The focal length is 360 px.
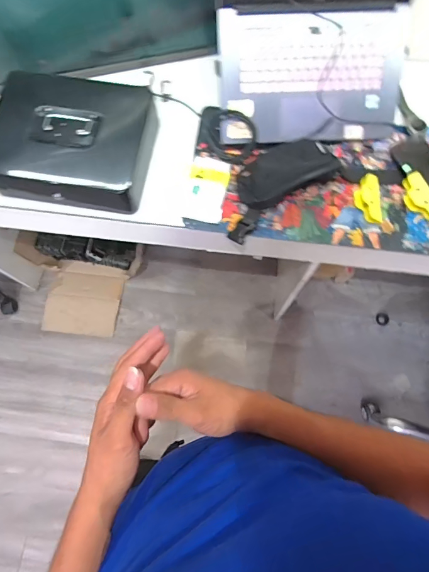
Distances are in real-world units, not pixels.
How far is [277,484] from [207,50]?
0.877m

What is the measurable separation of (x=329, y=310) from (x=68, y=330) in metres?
1.033

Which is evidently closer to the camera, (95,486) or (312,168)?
(95,486)

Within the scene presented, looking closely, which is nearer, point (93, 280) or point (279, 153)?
point (279, 153)

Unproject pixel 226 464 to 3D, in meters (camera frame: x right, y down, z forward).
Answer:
(0.012, 0.171, 0.348)

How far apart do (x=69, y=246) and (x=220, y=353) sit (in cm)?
70.2

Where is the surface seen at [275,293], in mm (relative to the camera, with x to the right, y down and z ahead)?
(243, 32, 1455)

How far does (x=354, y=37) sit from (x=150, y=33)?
0.421 metres

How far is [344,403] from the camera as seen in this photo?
1327 millimetres

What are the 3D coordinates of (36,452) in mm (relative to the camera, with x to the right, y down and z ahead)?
(-608, 570, 1243)

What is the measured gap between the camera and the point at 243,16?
24.95 inches

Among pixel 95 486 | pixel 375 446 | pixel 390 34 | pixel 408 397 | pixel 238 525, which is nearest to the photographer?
pixel 238 525

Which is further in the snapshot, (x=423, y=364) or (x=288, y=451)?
(x=423, y=364)

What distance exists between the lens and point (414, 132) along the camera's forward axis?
2.422 feet

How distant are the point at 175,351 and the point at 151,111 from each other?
918 mm

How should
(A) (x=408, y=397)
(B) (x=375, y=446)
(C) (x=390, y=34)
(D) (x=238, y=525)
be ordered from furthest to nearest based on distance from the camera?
(A) (x=408, y=397) → (C) (x=390, y=34) → (B) (x=375, y=446) → (D) (x=238, y=525)

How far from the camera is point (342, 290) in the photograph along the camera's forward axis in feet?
4.763

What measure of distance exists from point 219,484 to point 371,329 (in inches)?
49.89

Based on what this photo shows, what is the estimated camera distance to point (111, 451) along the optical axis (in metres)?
0.325

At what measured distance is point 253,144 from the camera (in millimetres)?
733

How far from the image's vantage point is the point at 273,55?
672 millimetres

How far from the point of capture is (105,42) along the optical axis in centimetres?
78.2

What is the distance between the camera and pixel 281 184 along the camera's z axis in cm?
67.4
